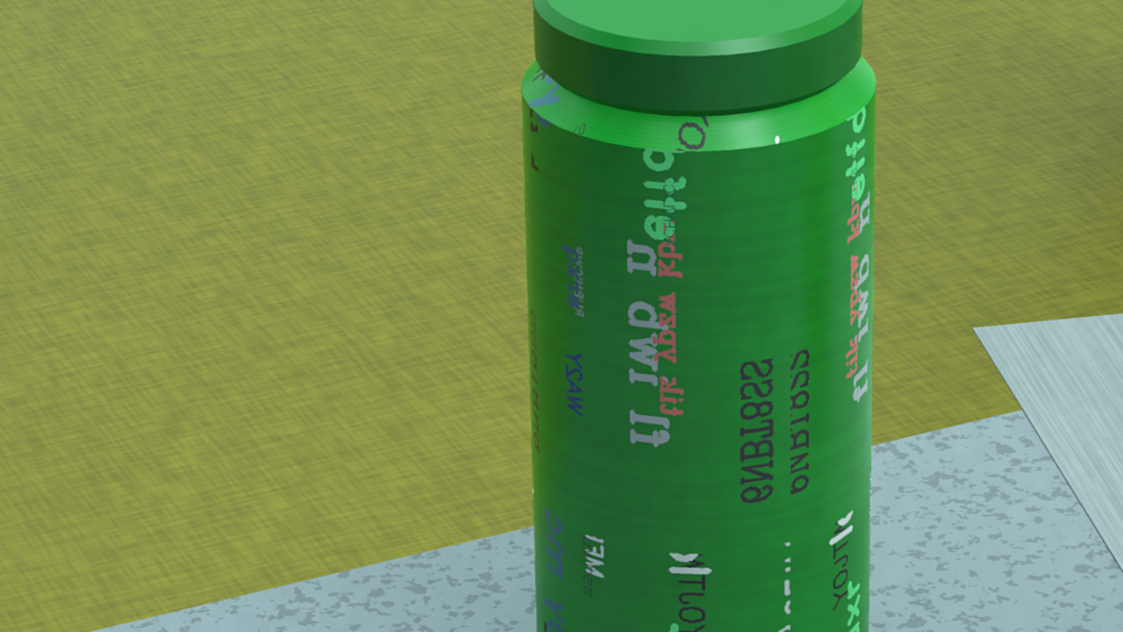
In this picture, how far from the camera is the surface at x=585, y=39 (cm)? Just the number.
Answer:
74
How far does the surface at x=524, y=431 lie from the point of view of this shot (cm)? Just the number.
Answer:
242
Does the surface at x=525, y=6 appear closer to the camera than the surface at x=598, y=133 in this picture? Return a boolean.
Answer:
False
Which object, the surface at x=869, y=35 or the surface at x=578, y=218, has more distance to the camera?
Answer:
surface at x=869, y=35
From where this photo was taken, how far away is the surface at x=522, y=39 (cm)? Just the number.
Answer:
301
